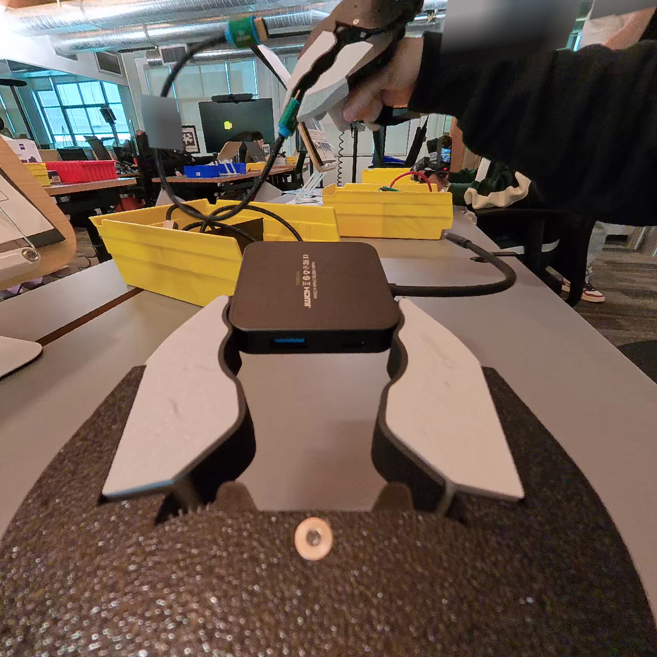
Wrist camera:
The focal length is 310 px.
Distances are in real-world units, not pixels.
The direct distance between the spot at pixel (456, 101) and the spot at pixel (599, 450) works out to 36.5 cm.
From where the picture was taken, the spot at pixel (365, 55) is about 28.6 cm away.
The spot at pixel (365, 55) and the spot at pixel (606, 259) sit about 367.3 cm from each other.
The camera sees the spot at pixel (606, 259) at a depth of 295.3 cm.
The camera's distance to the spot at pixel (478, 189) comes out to 100.6 cm.
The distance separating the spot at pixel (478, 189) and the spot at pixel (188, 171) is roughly 300.3 cm.
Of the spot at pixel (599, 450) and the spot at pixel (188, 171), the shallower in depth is the spot at pixel (599, 450).
